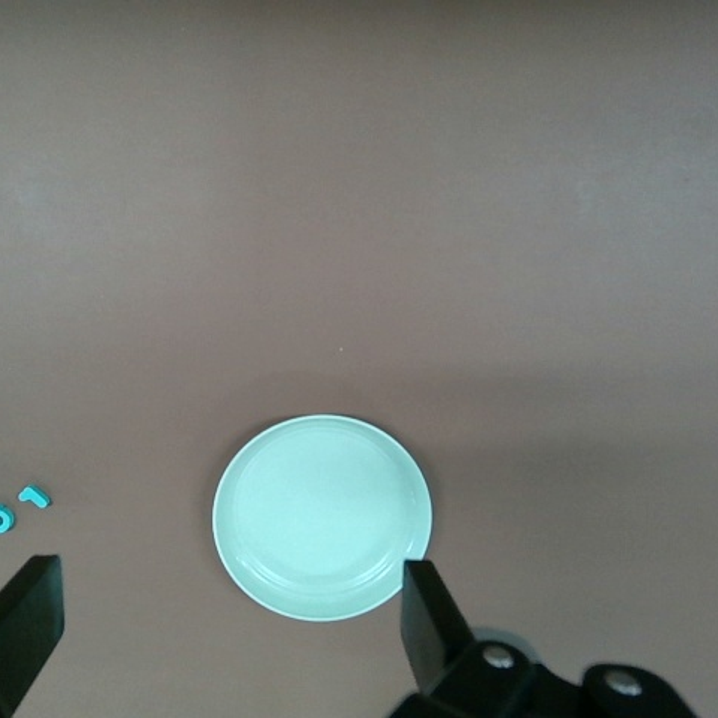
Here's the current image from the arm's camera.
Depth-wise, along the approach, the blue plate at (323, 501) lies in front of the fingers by 37 centimetres.
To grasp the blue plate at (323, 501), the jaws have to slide right.
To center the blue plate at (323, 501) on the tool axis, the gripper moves 6 centimetres to the right and 12 centimetres down.
